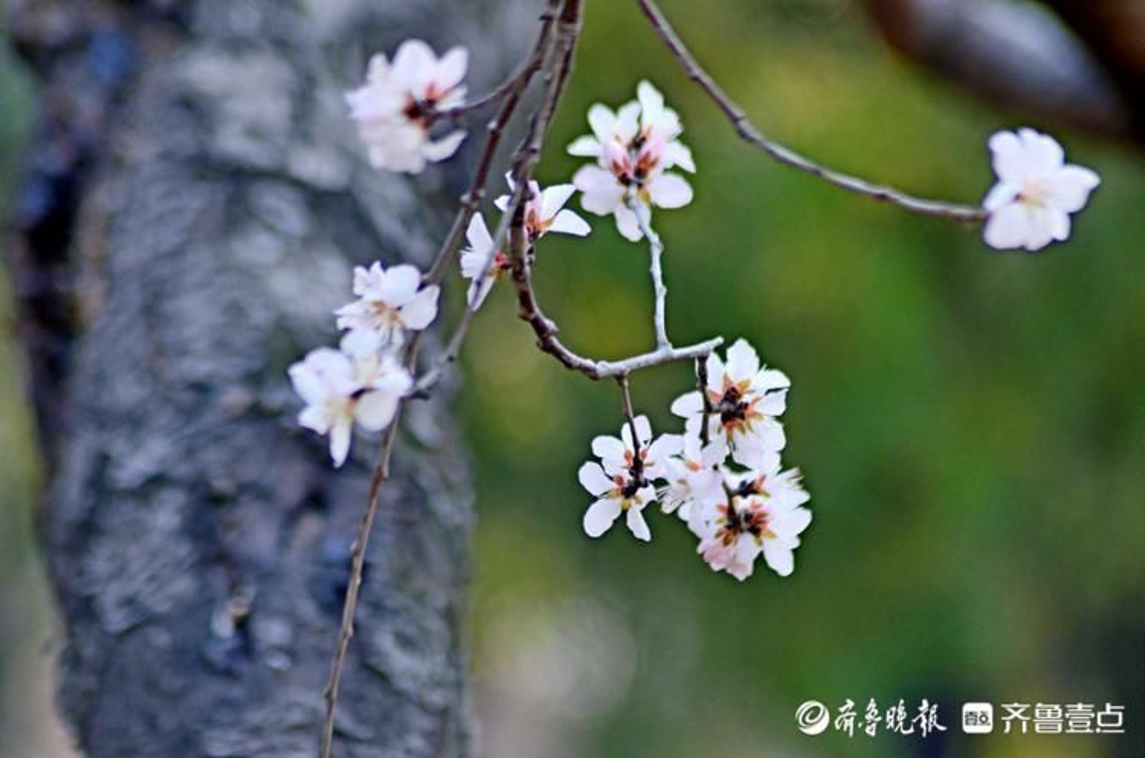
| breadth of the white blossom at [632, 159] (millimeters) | 30 |
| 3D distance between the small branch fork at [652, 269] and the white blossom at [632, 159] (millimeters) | 26 |
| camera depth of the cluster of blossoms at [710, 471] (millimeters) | 484 |
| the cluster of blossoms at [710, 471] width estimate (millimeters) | 50 |
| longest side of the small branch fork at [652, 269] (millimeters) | 37 |
